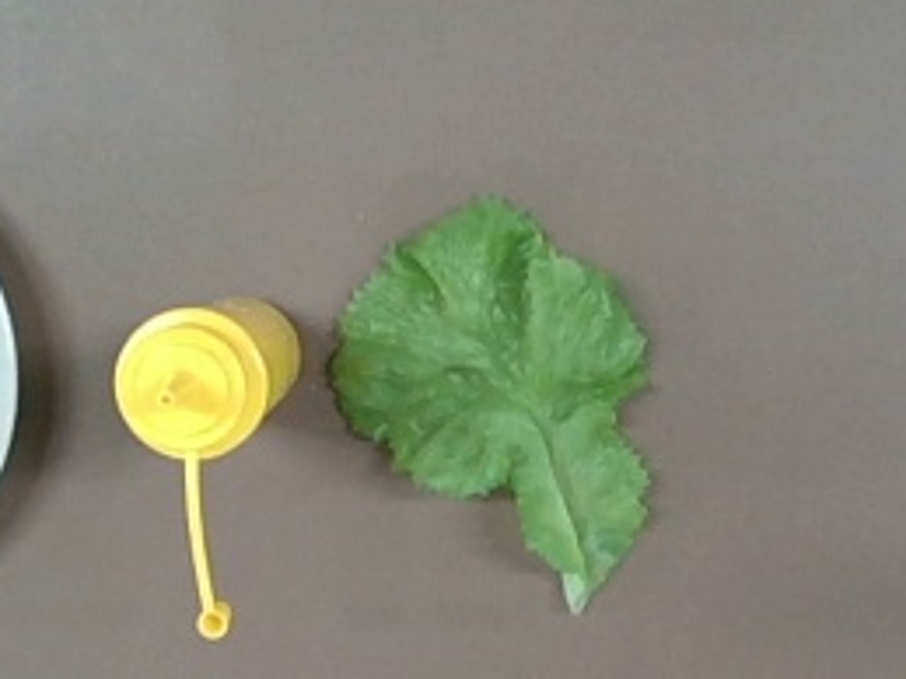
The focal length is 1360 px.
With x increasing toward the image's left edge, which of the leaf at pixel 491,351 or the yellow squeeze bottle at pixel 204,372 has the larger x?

the yellow squeeze bottle

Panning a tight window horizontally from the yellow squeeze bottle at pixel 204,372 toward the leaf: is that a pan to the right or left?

right

